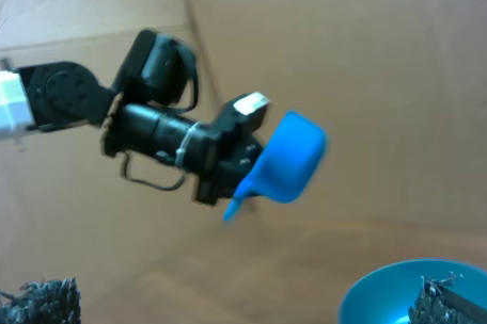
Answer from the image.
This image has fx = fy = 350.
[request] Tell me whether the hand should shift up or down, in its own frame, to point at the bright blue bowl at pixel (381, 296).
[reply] The gripper should go down.
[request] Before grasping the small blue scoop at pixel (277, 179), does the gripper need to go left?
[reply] No
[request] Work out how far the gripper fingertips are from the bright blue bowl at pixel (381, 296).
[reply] My estimate: 39.6cm.
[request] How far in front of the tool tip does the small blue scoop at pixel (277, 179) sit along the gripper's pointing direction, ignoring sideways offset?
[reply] 20.5cm from the fingertips.
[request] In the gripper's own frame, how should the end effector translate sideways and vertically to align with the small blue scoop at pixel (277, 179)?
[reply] It's 2.3cm right and 6.3cm down.
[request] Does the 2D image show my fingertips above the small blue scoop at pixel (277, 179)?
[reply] No.
